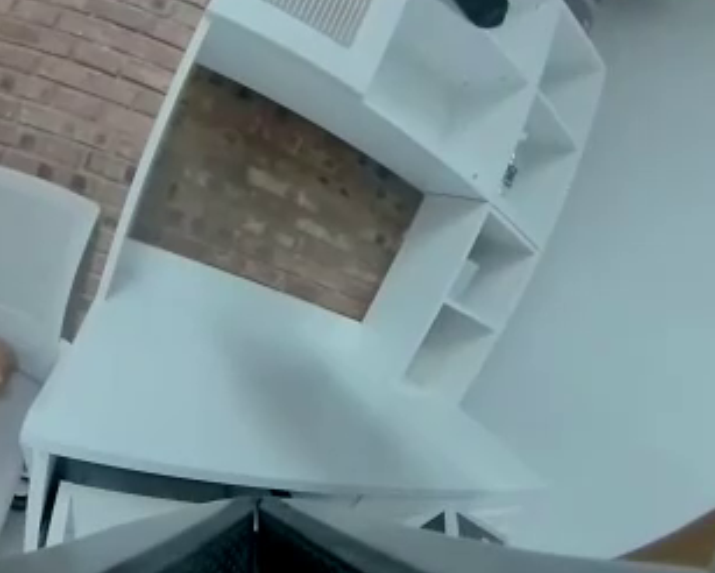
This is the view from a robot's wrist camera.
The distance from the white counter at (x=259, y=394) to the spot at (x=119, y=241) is 329 mm.
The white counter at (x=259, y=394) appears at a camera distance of 481 mm.
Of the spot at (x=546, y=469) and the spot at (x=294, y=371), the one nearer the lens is the spot at (x=294, y=371).
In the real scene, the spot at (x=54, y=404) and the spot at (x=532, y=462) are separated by 1285 mm, point to point.
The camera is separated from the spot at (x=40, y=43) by 491 mm.
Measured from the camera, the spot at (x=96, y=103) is 599 mm away.
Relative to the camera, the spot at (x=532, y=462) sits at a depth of 1074 mm.
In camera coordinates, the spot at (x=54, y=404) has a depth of 238 mm.
